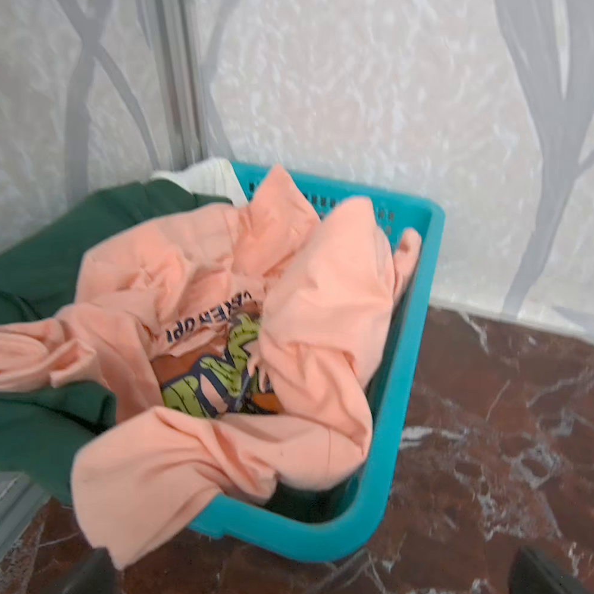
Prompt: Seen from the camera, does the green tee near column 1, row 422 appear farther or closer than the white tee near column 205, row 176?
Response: Closer.

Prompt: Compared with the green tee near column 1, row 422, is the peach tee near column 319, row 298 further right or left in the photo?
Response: Right.

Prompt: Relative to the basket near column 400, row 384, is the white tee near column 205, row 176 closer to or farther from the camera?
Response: Farther.

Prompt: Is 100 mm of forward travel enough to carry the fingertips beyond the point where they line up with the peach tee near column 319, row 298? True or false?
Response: False.

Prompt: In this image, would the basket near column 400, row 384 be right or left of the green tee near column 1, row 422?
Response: Right.

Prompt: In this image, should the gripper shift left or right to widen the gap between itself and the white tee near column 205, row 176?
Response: Right.

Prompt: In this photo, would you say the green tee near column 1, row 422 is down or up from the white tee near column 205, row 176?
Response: Down.

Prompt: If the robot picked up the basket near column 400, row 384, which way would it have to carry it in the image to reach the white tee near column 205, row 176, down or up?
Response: Up.

